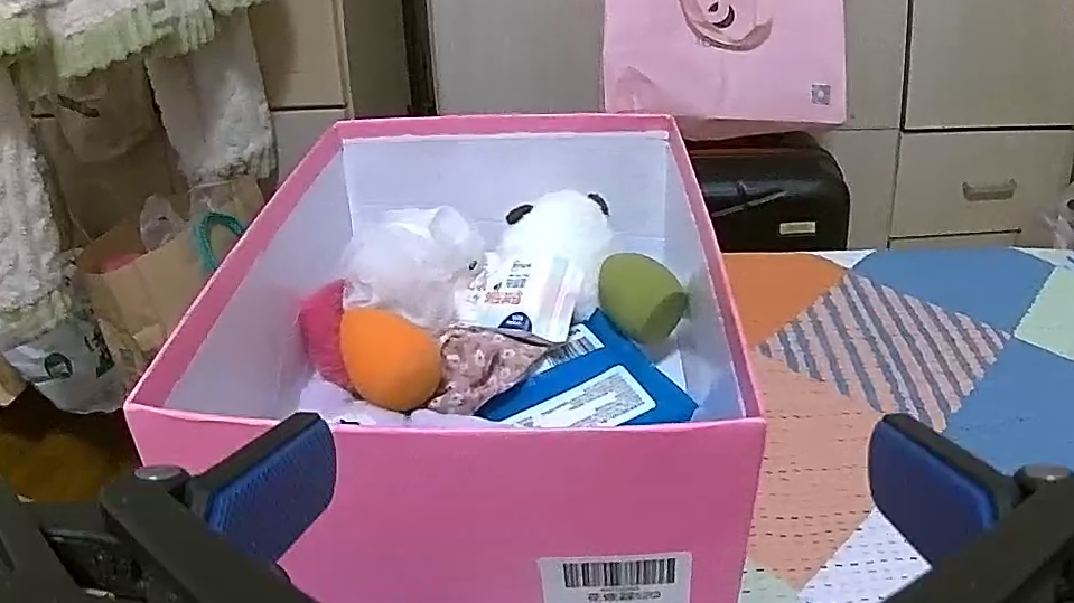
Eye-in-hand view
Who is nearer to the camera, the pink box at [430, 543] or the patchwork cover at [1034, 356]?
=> pink box
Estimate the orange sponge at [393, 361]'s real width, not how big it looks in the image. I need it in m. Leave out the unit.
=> 0.043
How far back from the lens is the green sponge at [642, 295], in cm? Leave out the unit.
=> 41.2
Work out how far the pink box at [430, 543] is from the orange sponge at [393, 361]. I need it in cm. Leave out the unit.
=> 11.1
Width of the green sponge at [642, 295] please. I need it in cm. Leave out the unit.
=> 4.8
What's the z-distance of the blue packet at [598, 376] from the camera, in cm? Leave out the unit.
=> 39.1
